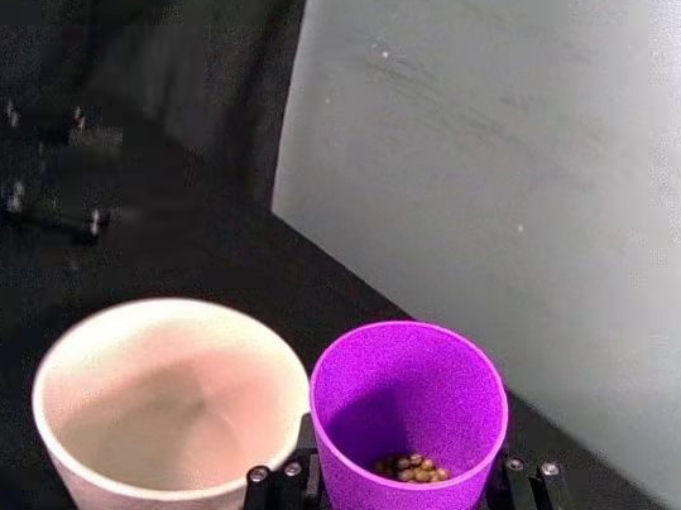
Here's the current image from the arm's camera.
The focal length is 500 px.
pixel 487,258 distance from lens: 30.3 in
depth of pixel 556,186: 26.6 in
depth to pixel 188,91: 34.2 in
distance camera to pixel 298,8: 31.0 in
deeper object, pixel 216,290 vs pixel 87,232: Pixel 216,290
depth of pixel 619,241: 25.3 in
